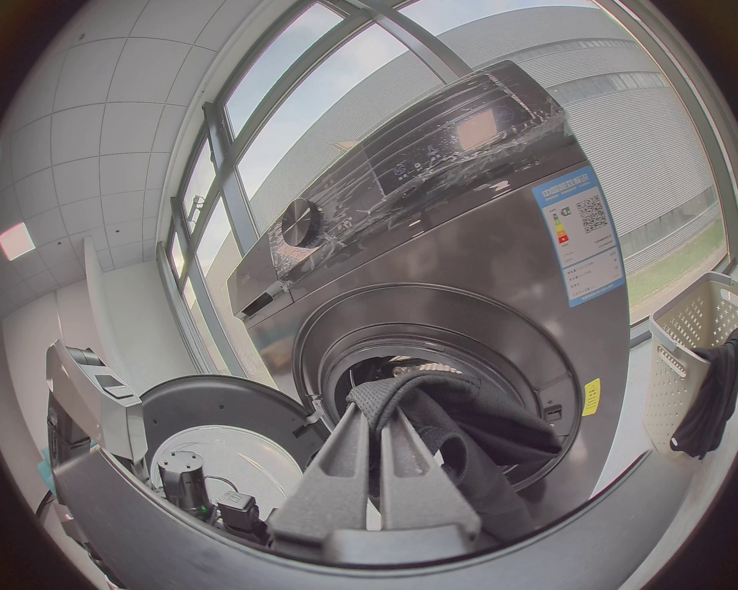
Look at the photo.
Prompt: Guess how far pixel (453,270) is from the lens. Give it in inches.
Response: 7.0 in

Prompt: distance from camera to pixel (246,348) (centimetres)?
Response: 181.5 cm

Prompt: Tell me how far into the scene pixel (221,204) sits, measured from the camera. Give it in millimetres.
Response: 1491 mm

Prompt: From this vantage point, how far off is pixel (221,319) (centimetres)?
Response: 202.5 cm

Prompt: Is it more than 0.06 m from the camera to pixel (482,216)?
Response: yes

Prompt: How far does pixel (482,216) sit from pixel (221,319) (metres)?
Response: 2.666 m

